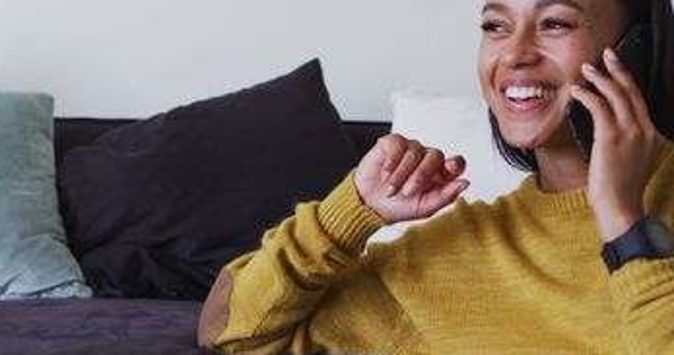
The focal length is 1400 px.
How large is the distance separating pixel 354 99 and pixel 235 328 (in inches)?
58.4

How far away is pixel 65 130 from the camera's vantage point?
314 cm

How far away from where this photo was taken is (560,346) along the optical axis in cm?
144

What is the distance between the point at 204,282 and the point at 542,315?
1.34m

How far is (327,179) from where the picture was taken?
2747 millimetres

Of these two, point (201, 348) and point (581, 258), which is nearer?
point (581, 258)

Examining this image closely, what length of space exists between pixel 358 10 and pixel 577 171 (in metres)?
1.69

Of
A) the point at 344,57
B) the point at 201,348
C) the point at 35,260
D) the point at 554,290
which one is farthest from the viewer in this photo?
the point at 344,57

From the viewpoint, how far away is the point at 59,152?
3.07m

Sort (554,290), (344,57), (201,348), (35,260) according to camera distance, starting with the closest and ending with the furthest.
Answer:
(554,290) → (201,348) → (35,260) → (344,57)

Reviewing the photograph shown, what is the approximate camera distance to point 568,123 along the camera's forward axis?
1.50 meters

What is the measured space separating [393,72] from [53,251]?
35.9 inches

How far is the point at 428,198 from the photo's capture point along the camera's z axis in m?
1.56

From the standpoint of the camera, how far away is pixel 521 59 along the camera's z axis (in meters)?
1.49

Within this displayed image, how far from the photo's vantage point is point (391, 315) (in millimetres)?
1642

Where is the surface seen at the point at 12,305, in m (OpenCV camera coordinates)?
(-0.59, 0.23, 2.52)

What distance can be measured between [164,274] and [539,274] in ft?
4.37

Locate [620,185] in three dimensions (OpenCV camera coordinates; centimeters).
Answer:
(27, 1, 133)

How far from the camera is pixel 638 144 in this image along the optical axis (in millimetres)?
1353

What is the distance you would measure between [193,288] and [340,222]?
1172 mm

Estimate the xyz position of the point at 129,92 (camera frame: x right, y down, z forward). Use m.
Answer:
(-0.49, -0.20, 3.29)

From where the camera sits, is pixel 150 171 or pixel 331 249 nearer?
pixel 331 249
